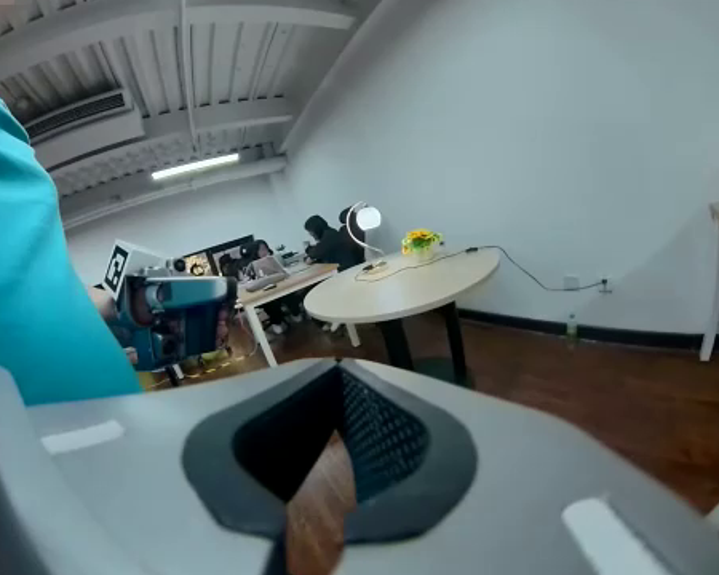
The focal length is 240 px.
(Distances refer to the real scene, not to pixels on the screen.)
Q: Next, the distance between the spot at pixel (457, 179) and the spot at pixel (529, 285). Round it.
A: Estimated: 0.9 metres.
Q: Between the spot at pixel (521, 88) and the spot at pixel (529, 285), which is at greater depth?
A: Probably the spot at pixel (529, 285).
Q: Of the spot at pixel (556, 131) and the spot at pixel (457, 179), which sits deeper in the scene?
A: The spot at pixel (457, 179).
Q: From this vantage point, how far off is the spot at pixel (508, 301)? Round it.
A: The depth is 1.6 metres.
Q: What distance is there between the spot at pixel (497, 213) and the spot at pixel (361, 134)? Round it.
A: Close to 1.6 metres.
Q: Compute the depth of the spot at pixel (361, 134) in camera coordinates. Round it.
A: I'd say 2.2 metres.
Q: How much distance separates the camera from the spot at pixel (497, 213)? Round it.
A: The depth is 1.5 metres.
